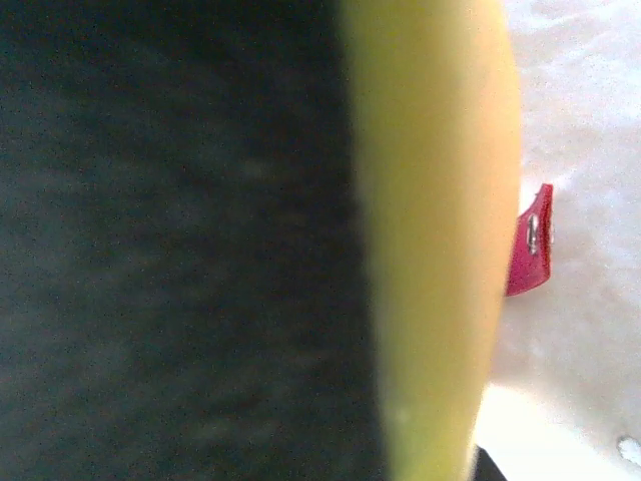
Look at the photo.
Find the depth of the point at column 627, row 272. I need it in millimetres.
103 millimetres
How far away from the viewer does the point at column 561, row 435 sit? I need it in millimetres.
109 millimetres
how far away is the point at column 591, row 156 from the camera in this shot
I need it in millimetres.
109 millimetres
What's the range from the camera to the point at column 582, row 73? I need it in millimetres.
112 millimetres
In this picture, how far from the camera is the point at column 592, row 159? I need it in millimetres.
109 millimetres
